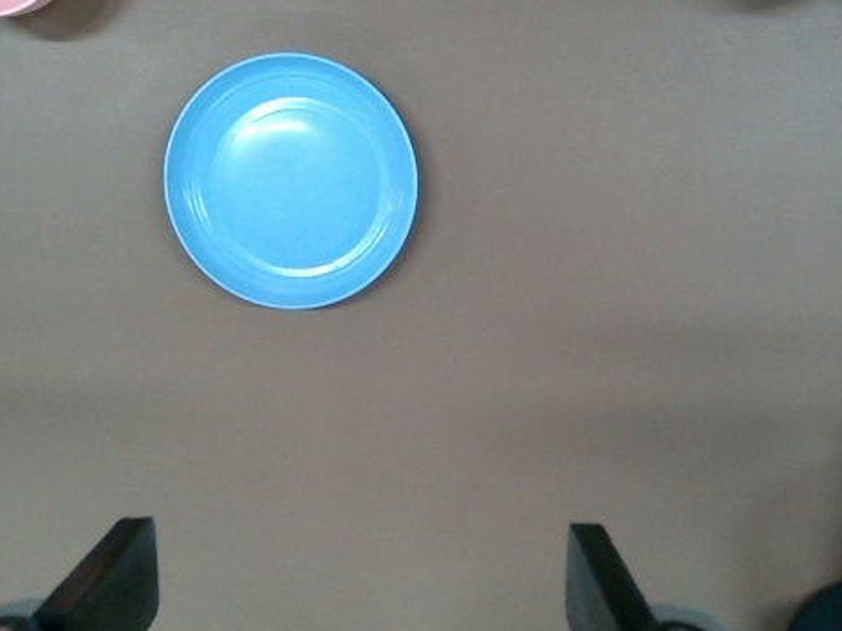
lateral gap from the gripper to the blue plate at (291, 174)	8 cm to the left
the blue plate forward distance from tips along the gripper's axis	41 cm
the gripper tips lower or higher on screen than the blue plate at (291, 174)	lower
